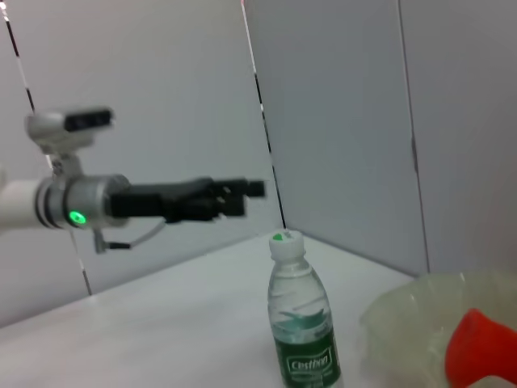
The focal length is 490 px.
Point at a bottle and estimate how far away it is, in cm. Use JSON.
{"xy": [304, 327], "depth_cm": 44.6}
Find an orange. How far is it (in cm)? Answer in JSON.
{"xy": [485, 352], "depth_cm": 43.5}
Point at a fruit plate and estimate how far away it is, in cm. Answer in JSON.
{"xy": [396, 319], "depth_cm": 54.4}
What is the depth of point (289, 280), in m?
0.45
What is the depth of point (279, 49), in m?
0.86
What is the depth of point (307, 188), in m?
0.91
